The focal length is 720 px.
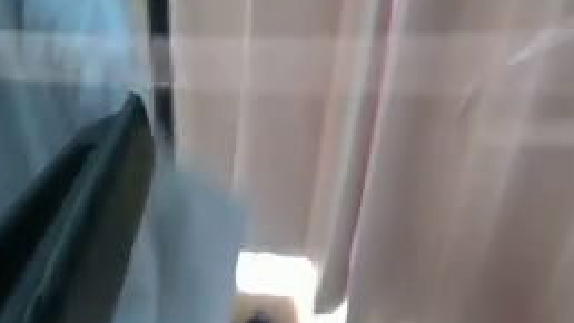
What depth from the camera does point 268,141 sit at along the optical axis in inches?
42.80

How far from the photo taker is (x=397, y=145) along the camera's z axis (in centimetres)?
94.3

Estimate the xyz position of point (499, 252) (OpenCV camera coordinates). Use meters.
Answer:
(0.286, 0.123, 0.953)

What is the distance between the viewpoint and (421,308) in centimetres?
113.1

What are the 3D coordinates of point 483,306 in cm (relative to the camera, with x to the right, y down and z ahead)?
(28.8, 21.1, 103.4)

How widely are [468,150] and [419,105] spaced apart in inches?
3.47

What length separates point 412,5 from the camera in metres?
0.812

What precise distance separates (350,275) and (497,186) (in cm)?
34.5

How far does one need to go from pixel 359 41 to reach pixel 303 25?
0.074 meters

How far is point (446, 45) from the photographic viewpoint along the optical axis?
0.826 m

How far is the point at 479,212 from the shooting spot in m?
0.944

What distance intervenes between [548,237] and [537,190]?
77 millimetres

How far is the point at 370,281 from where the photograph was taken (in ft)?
3.763

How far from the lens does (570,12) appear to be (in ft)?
2.358

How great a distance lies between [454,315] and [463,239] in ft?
0.517

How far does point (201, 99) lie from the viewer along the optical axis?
1158 mm

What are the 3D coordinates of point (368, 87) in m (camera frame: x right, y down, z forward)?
(0.107, -0.095, 0.938)
